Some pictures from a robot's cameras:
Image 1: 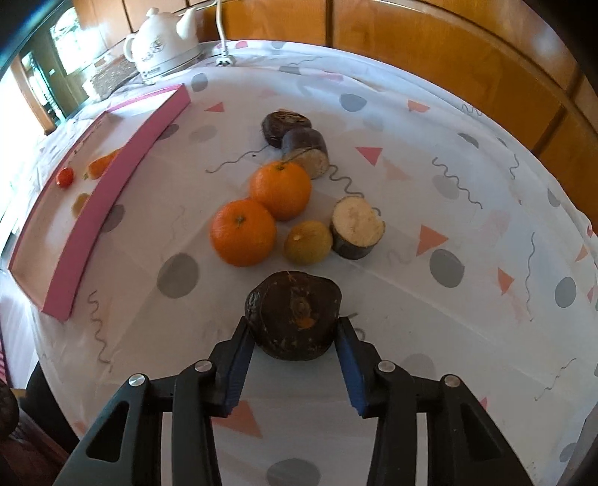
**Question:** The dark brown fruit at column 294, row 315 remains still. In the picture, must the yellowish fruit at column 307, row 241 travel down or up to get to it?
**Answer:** Down.

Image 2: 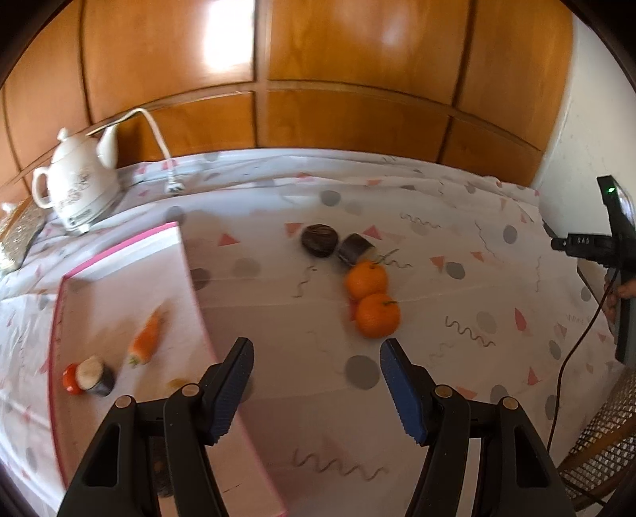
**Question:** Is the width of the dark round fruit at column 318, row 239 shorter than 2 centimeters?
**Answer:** No.

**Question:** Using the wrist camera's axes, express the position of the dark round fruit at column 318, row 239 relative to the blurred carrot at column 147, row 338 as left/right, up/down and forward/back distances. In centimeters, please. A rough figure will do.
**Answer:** Right: 15 centimeters, up: 9 centimeters, forward: 10 centimeters.

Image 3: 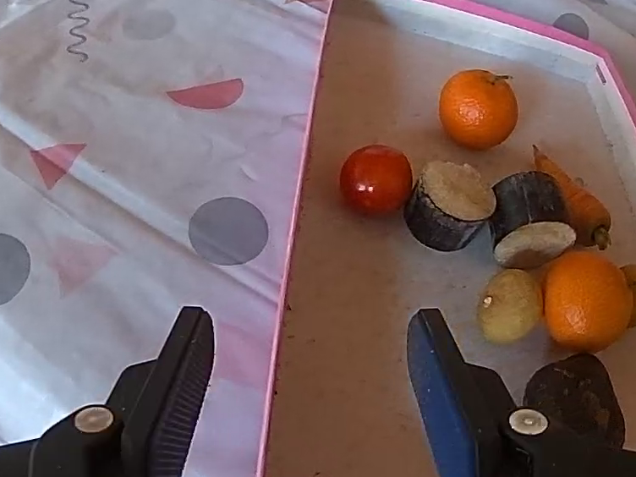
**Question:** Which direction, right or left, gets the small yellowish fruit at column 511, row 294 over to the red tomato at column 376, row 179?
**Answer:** Left.

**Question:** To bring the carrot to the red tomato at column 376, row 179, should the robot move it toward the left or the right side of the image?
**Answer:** Left.

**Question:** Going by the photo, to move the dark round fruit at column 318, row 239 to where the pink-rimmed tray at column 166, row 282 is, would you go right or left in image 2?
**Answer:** Left.

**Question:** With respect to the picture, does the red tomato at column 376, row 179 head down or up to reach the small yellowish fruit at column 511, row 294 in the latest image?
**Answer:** Down.

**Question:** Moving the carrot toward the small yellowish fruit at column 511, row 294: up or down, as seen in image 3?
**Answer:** Down.

